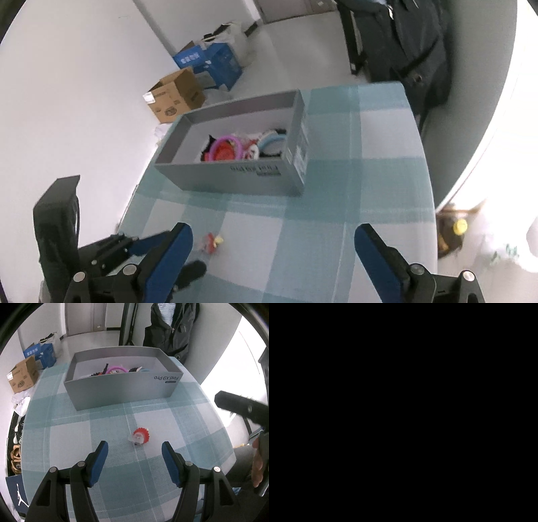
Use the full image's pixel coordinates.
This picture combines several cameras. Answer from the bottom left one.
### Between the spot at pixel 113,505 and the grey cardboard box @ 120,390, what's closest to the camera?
the spot at pixel 113,505

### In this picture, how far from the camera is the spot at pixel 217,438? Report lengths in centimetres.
16.9cm

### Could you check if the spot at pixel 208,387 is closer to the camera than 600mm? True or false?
true

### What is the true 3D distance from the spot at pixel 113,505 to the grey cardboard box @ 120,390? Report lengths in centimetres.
16.1cm

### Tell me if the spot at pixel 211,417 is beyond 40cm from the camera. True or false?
false

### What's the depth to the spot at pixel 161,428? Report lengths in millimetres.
164mm

